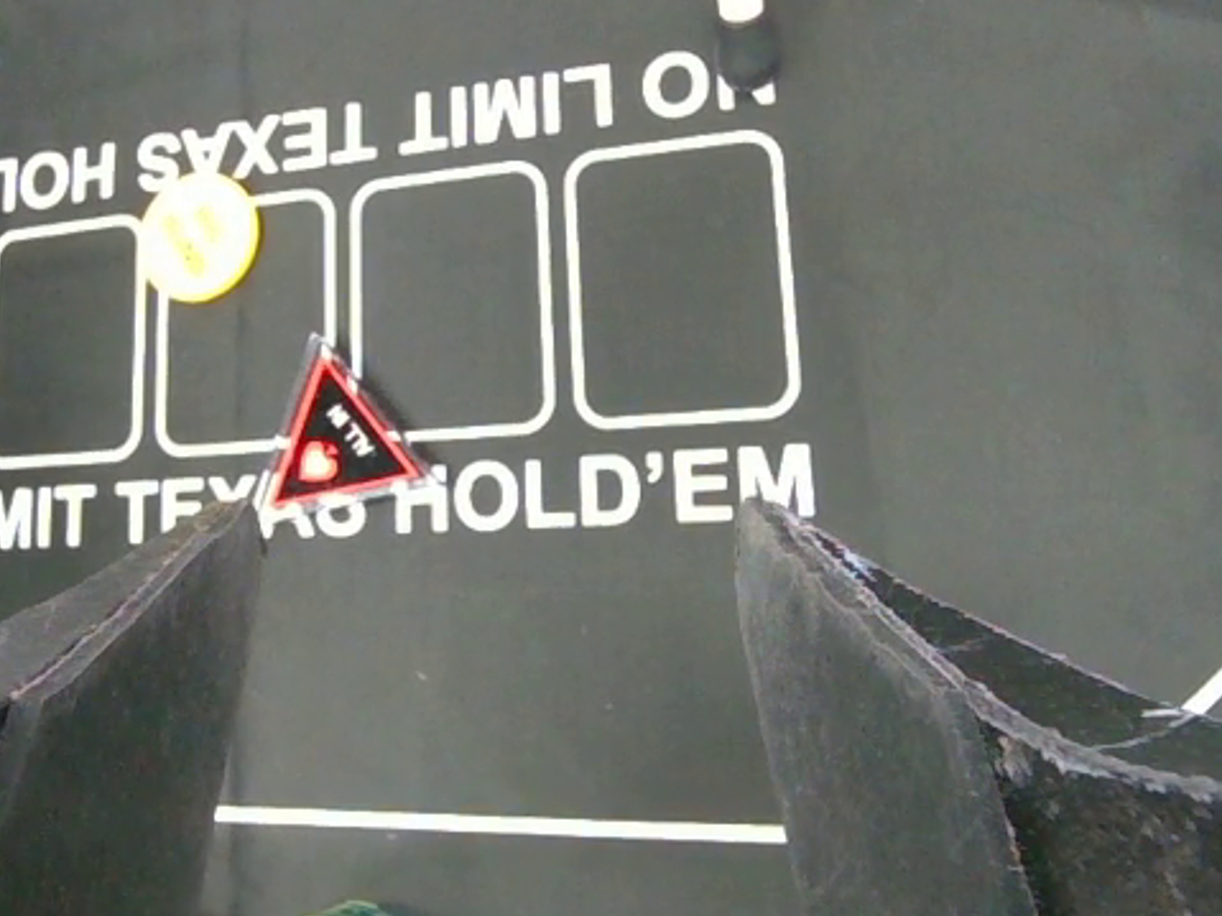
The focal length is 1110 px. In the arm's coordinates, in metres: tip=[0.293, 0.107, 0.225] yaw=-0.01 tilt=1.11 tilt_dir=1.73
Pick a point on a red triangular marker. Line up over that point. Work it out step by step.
Red triangular marker: at (348, 458)
Going straight down, the gripper lands at: (705, 647)
Gap right in the picture ≈ -0.116 m
Gap up in the picture ≈ 0.064 m
Picture right, in the arm's axes = (cos(yaw), sin(yaw)) = (cos(-0.01), sin(-0.01)) = (1.000, -0.010)
Picture up, in the arm's axes = (-sin(yaw), cos(yaw)) = (0.010, 1.000)
Move = gap right × picture right + gap up × picture up = -0.116 × (1.000, -0.010) + 0.064 × (0.010, 1.000) = (-0.115, 0.065) m
Target = tip + move = (0.293, 0.107) + (-0.115, 0.065) = (0.178, 0.172) m
Distance to move = √((-0.115)² + 0.065²) = 0.132 m
Lined up already (within 0.02 m)? 0.132 ≥ 0.02, so no
